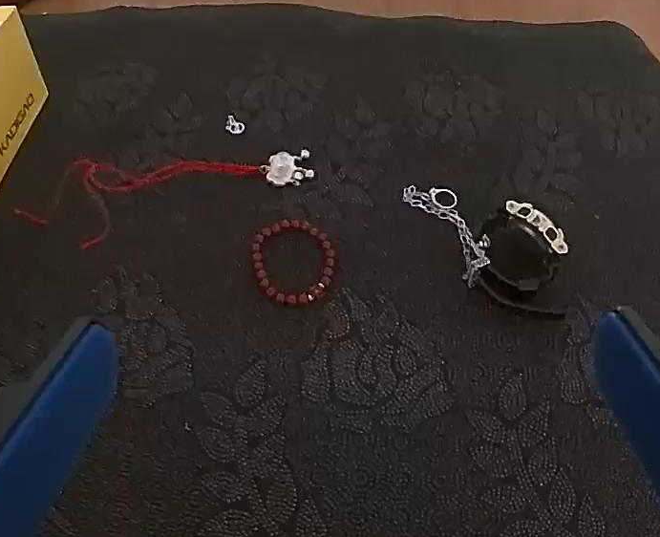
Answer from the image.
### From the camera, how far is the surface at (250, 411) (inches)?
It's about 13.9in away.

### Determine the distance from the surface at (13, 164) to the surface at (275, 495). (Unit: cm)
Roughly 36.3cm.

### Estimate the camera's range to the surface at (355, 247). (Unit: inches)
Its depth is about 16.4in.

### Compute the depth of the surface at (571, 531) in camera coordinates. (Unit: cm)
Approximately 30.2cm.

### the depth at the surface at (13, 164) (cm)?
It's roughly 46.8cm from the lens.

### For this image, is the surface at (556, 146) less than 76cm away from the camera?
yes

